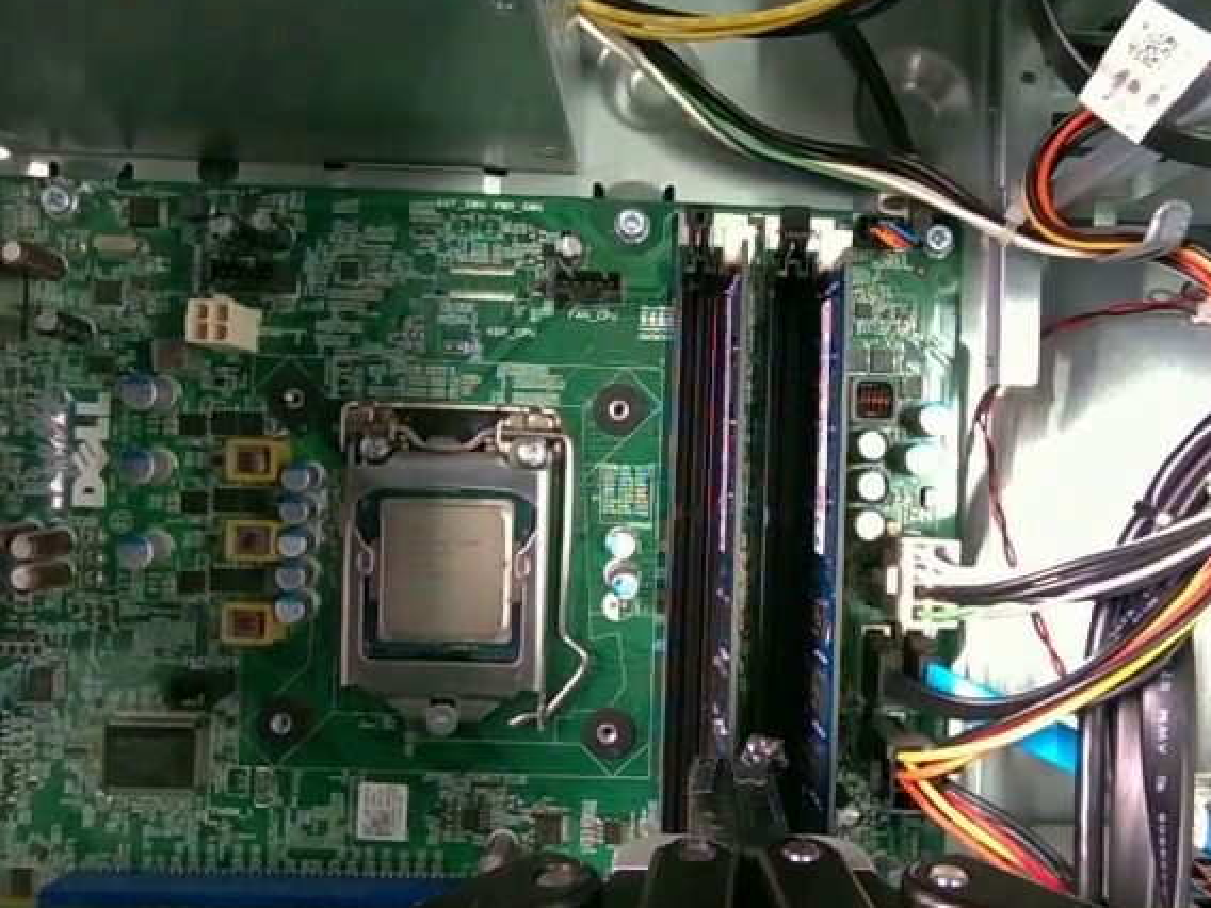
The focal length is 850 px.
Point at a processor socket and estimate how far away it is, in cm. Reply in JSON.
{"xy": [450, 559], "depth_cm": 19.0}
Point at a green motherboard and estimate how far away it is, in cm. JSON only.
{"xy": [429, 303], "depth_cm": 19.6}
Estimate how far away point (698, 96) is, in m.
0.189
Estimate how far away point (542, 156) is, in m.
0.196
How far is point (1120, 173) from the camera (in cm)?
16.1
